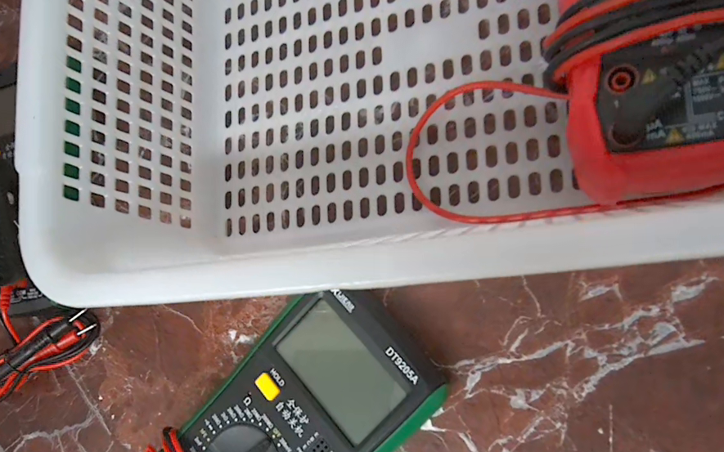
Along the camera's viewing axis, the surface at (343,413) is 25.8cm out.
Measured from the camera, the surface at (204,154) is 34.0cm away.
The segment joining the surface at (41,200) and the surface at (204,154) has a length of 10.9cm.
